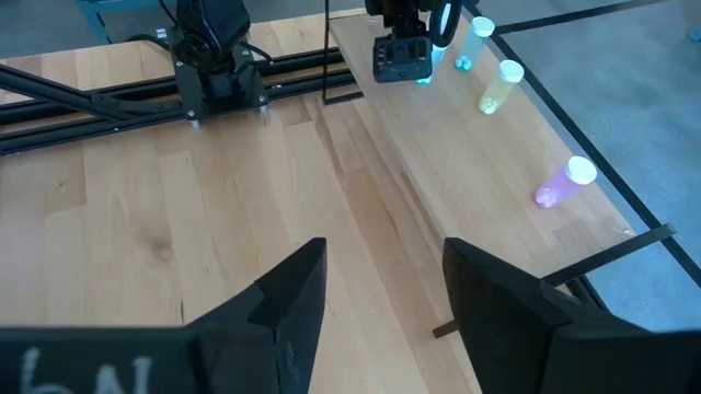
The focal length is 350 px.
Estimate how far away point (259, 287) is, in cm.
7.1
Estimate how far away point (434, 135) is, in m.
0.392
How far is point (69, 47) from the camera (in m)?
1.615
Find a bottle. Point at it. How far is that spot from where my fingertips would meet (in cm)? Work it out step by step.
Where the fingertips would meet: at (382, 253), depth ~ 10.9 cm
Bottle: at (575, 175), depth ~ 31.0 cm
Forward = object depth - fingertip depth = 31.0 - 10.9 = 20.1 cm
Right of the fingertips ~ 19.2 cm
Down from the fingertips ~ -3.5 cm
Distance = sqrt(forward**2 + right**2 + down**2) = sqrt(20.1**2 + 19.2**2 + (-3.5)**2) = 28.0 cm
